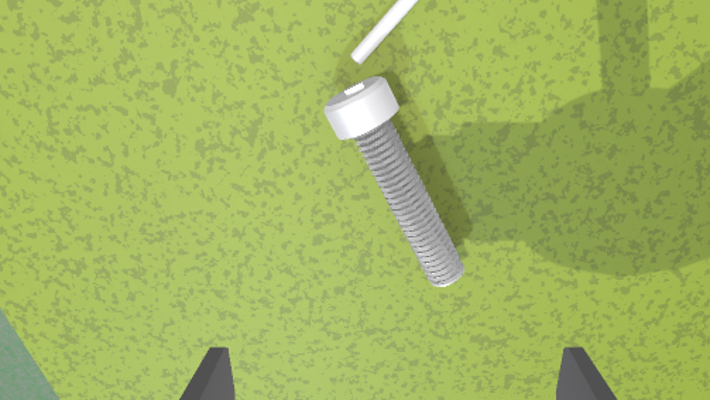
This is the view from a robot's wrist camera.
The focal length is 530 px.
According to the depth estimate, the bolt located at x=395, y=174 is 19.4 cm from the camera.
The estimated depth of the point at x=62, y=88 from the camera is 20.7 cm.
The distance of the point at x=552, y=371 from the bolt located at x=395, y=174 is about 13.5 cm.
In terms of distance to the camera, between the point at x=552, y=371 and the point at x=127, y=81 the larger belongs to the point at x=552, y=371.
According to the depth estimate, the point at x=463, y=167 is 21.1 cm from the camera.
